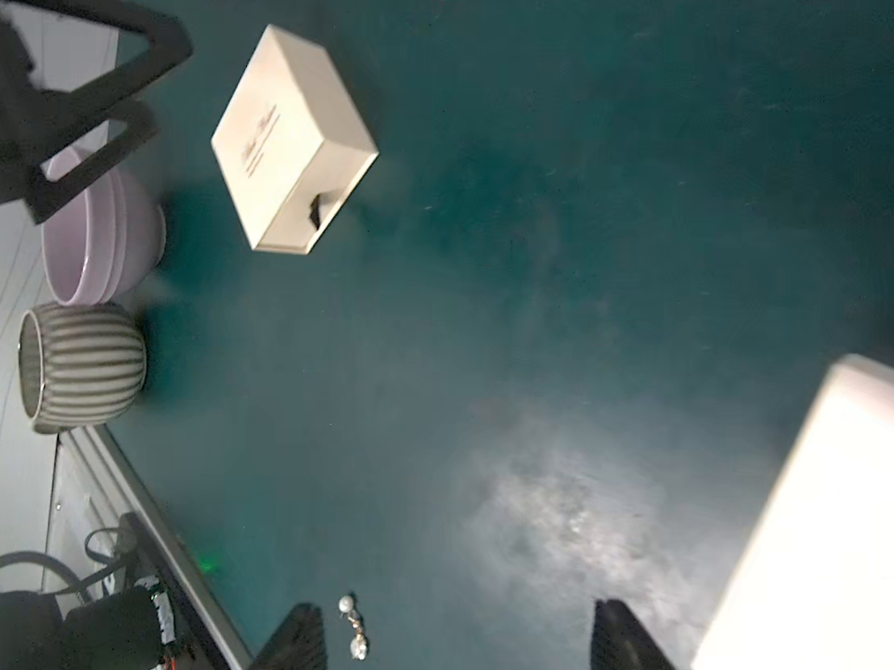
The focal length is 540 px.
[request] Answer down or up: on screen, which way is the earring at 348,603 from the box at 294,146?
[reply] Down
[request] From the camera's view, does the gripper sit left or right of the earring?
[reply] Right
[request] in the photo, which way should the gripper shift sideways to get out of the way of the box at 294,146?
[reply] Right
